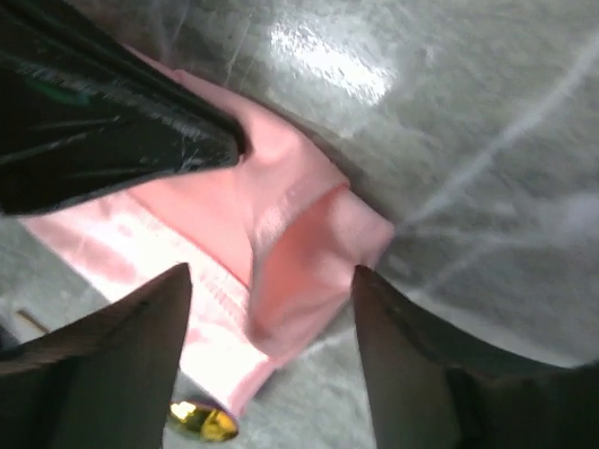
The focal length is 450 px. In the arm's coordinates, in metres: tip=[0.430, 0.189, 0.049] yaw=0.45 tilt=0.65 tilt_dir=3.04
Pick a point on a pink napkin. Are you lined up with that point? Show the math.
Pink napkin: at (272, 232)
Spot straight below the gripper: (269, 276)
Error right in the image ≈ 0.002 m
Error up in the image ≈ 0.019 m
Image right, in the arm's axes = (cos(yaw), sin(yaw)) = (cos(0.45), sin(0.45)) = (0.900, 0.435)
Image up, in the arm's axes = (-sin(yaw), cos(yaw)) = (-0.435, 0.900)
Move = error right * image right + error up * image up = 0.002 * (0.900, 0.435) + 0.019 * (-0.435, 0.900) = (-0.006, 0.018) m
New position = tip + move = (0.430, 0.189) + (-0.006, 0.018) = (0.424, 0.207) m
Distance to move = sqrt((-0.006)^2 + 0.018^2) = 0.019 m
Lined up (within 0.02 m)? 0.019 < 0.02, so yes
